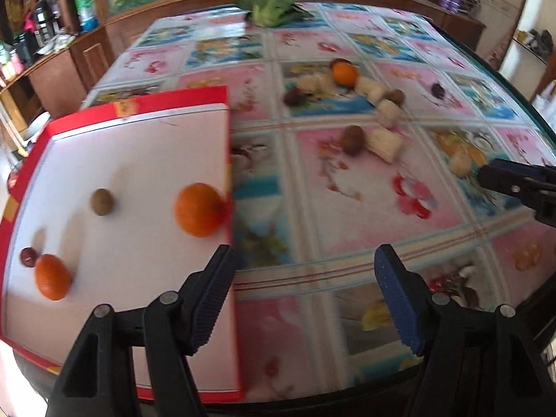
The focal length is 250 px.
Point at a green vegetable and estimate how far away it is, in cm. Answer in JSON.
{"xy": [271, 3], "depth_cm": 38.1}
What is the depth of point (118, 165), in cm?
18.6
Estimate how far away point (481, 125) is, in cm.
27.2
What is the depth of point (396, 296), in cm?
8.1
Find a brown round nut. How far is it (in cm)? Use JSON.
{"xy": [352, 141], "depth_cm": 20.3}
